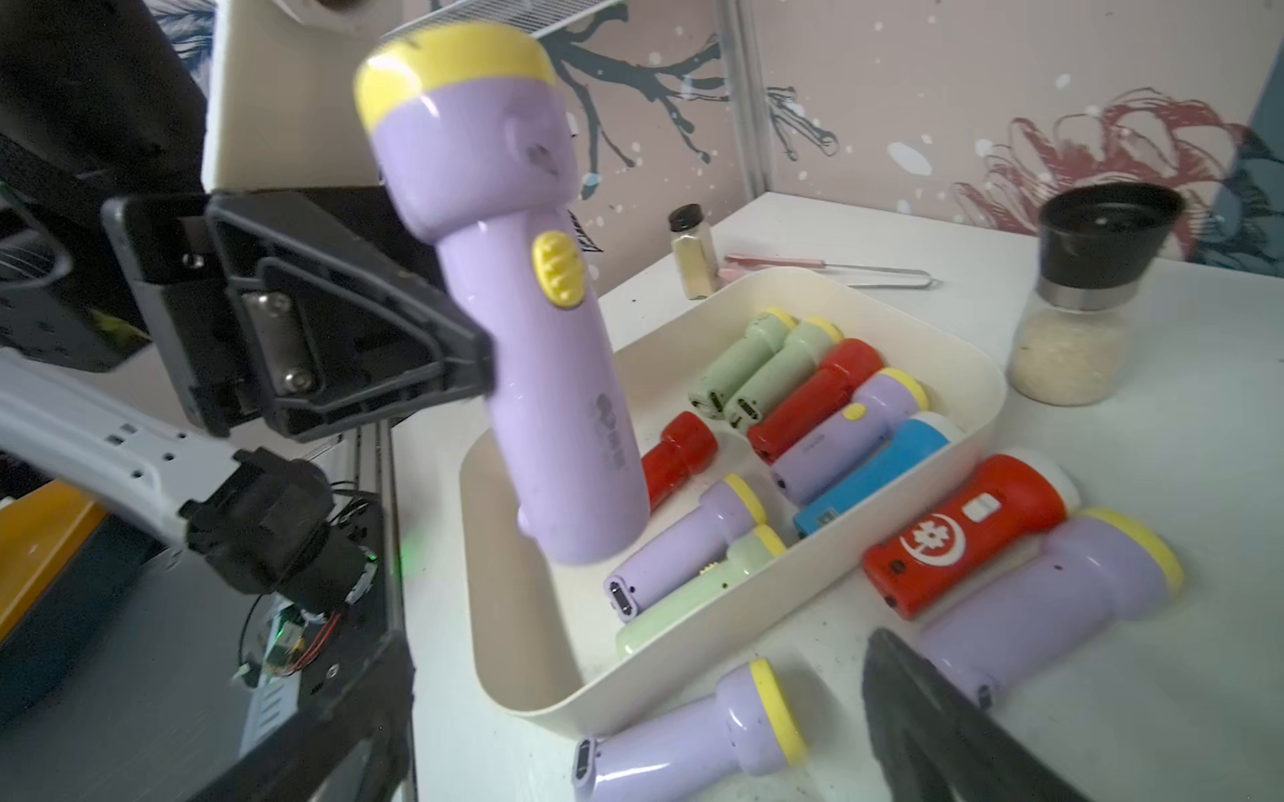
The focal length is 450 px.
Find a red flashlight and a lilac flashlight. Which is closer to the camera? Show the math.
Red flashlight: at (1018, 496), depth: about 25.5 cm
Lilac flashlight: at (461, 109), depth: about 9.1 cm
Comparison: 9.1 < 25.5
Closer: lilac flashlight
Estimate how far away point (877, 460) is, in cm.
30.6
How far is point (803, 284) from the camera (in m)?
0.424
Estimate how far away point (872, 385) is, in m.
0.339
